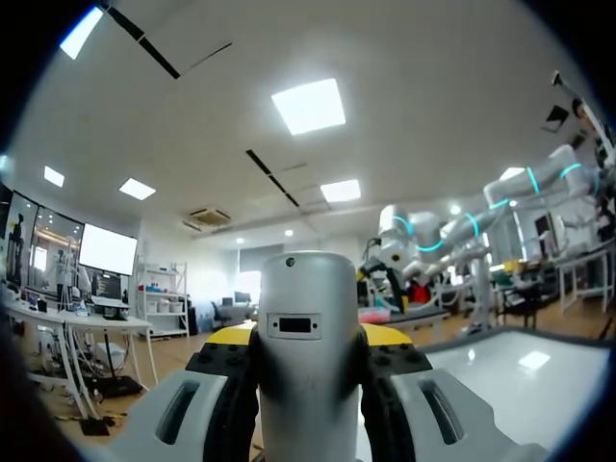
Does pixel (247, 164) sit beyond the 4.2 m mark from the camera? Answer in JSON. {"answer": false}
